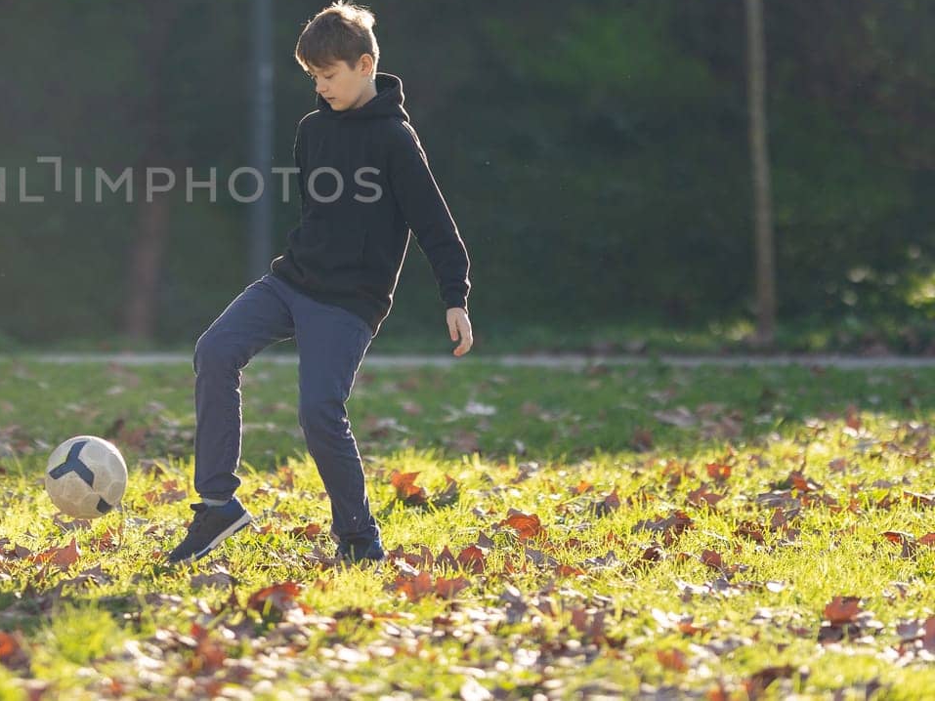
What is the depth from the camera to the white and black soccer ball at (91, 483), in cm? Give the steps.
Opposite edges: (88, 435), (88, 520)
Physical size across the view ≈ 28.3 cm
Size in the image = 520 − 435 = 85 px
Focal length ≈ 3390 px
Distance from the camera = focal length × physical size / size in the image = 3390 × 28.3 / 85 = 1128.7 cm
